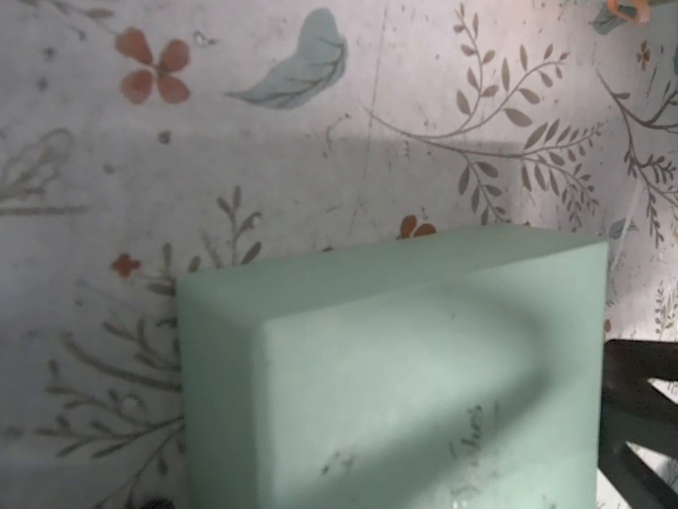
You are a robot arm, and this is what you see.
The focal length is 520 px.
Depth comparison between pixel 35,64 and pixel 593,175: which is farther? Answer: pixel 593,175
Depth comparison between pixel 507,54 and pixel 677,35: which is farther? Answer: pixel 677,35
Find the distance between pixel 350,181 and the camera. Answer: 11.5 centimetres
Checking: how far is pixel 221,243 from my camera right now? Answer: 10.2 centimetres
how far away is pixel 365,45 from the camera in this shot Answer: 11.2 centimetres
